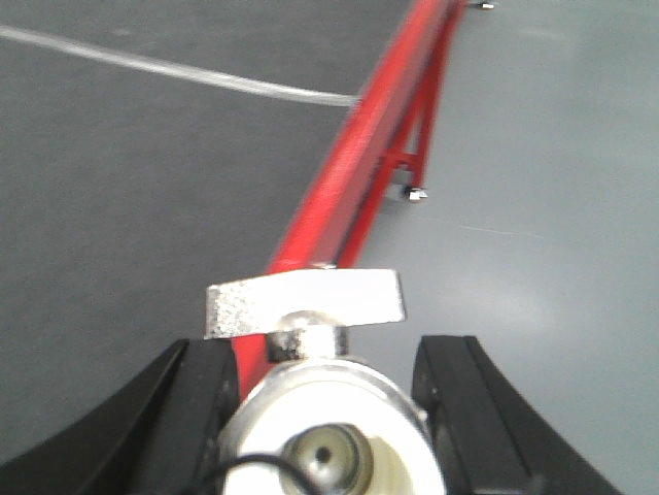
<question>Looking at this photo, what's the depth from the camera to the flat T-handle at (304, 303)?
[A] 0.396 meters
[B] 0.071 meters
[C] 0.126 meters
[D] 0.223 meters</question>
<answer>C</answer>
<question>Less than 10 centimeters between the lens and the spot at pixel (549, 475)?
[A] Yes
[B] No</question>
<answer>A</answer>
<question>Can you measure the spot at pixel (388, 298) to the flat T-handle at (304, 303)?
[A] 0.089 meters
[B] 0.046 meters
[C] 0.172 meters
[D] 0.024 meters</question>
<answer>D</answer>
